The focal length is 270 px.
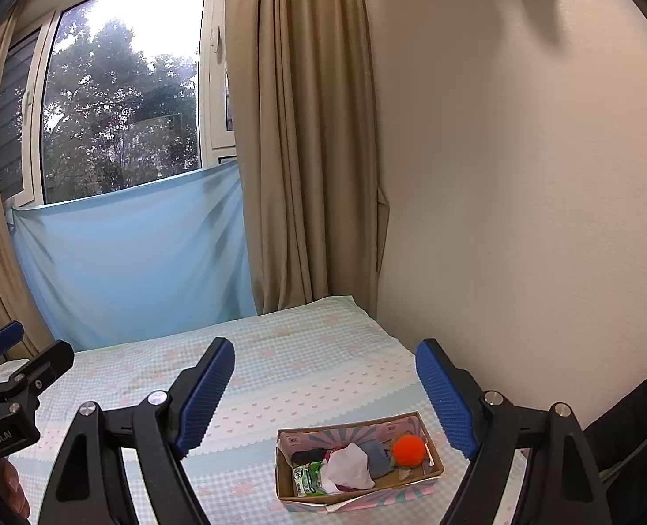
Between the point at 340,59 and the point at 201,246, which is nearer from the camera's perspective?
the point at 340,59

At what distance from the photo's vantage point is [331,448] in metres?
0.51

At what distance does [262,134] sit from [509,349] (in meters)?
0.98

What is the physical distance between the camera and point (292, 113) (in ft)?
2.46

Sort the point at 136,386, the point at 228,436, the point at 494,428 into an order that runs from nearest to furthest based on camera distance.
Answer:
1. the point at 494,428
2. the point at 228,436
3. the point at 136,386

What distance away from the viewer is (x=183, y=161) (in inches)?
38.27

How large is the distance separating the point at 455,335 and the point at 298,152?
824 mm

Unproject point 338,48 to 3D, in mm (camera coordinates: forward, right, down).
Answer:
(708, 51, -727)

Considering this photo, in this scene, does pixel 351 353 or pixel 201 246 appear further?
pixel 201 246

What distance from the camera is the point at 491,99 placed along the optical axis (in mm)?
499

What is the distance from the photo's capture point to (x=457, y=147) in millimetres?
663

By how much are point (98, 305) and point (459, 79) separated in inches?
63.60

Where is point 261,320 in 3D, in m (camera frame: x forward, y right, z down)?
(0.979, -0.231, 0.217)

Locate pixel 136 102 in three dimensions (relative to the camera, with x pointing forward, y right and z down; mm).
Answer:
(789, -787, -680)

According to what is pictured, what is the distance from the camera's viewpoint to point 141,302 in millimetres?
1017

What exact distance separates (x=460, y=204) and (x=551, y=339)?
46.1 cm

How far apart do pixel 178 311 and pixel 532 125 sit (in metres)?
1.44

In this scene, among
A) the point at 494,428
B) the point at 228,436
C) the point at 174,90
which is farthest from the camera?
the point at 174,90

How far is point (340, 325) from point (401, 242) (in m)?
0.39

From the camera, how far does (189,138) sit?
0.95 meters

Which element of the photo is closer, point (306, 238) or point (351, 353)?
point (351, 353)

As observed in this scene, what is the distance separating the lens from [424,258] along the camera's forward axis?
2.978ft

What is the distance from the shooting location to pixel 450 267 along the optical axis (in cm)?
79.8
